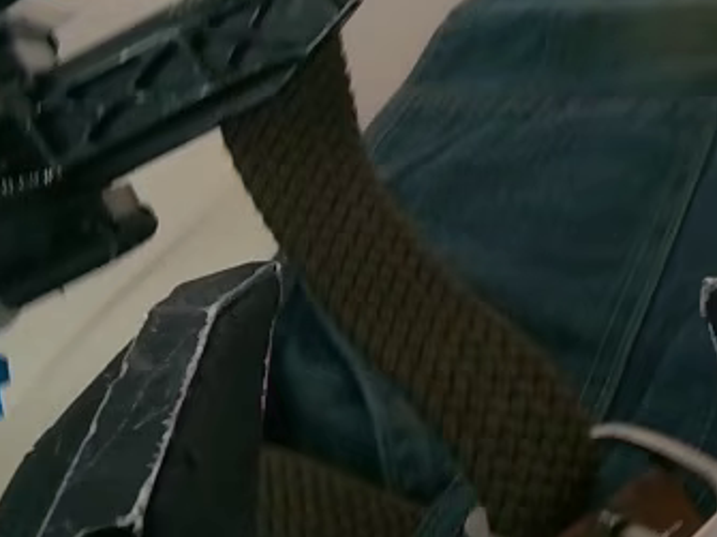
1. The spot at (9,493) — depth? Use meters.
0.068 meters
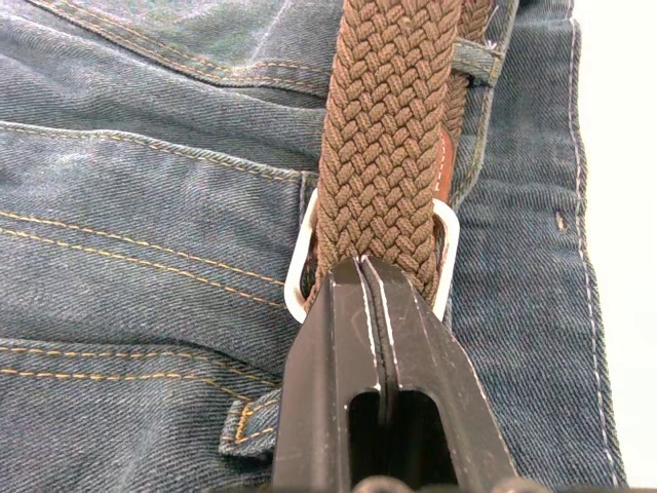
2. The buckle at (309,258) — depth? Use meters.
0.106 meters
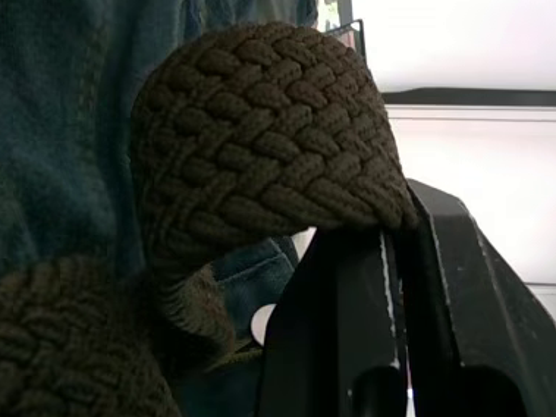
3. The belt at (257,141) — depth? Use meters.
0.074 meters
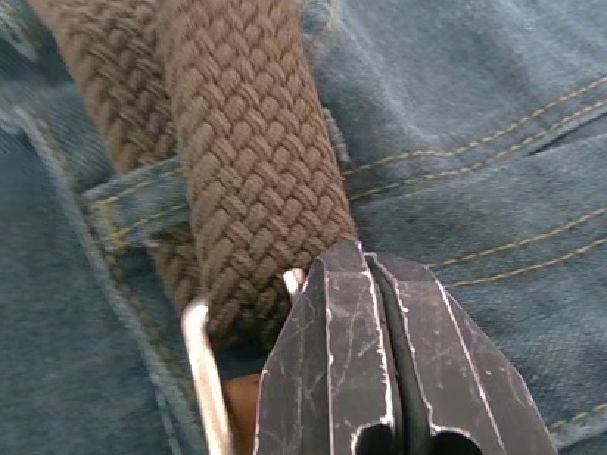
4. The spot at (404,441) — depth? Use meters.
0.062 meters
